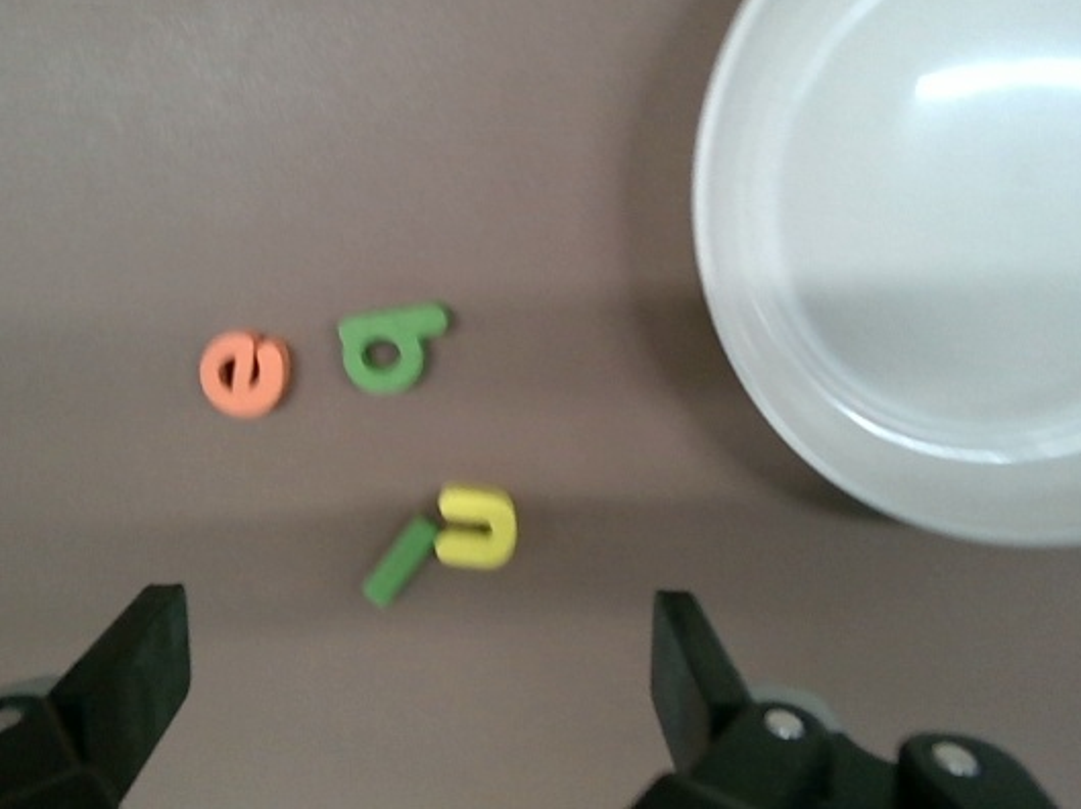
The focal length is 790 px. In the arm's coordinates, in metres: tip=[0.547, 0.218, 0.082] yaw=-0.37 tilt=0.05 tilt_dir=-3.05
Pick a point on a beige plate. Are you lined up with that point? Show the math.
Beige plate: pixel (926, 217)
Going straight down, the gripper lands at: (454, 474)
Offset right in the image ≈ 0.138 m
Offset up in the image ≈ 0.079 m
Image right, in the arm's axes = (cos(yaw), sin(yaw)) = (cos(-0.37), sin(-0.37)) = (0.932, -0.362)
Image up, in the arm's axes = (-sin(yaw), cos(yaw)) = (0.362, 0.932)
Move = offset right × image right + offset up × image up = 0.138 × (0.932, -0.362) + 0.079 × (0.362, 0.932) = (0.157, 0.024) m
Target = tip + move = (0.547, 0.218) + (0.157, 0.024) = (0.704, 0.242) m
Length of the move = √(0.157² + 0.024²) = 0.159 m
Lined up (within 0.02 m)? 0.159 ≥ 0.02, so no
